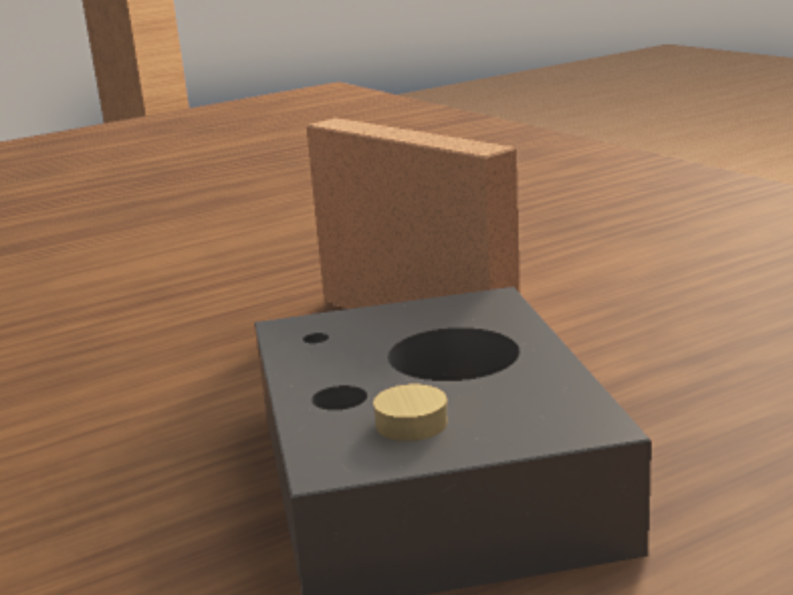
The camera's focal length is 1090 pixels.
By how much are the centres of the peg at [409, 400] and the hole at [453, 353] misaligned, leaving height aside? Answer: 1.9 inches
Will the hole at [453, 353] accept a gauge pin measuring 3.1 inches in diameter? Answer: no
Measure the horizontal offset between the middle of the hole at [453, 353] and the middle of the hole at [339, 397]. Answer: 1.7 inches
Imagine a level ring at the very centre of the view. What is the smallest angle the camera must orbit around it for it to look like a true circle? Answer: 69 degrees
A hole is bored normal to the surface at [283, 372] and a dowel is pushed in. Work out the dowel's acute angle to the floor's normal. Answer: 0 degrees
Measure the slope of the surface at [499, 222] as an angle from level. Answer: 90 degrees
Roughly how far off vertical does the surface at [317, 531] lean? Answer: 0 degrees
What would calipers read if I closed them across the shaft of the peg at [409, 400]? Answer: 0.8 inches
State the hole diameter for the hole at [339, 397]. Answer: 0.6 inches
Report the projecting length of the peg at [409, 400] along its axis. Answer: 0.3 inches
